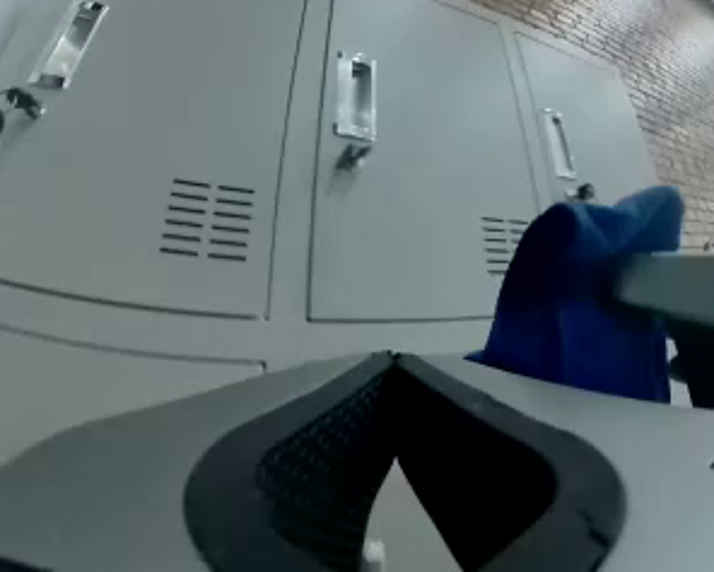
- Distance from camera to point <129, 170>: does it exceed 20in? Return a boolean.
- false
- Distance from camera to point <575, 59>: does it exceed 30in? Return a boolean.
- false
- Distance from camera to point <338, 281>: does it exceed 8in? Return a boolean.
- true
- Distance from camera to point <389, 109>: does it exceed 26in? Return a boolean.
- false
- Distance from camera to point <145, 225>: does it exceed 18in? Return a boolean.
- false
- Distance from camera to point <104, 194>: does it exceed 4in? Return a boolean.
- true
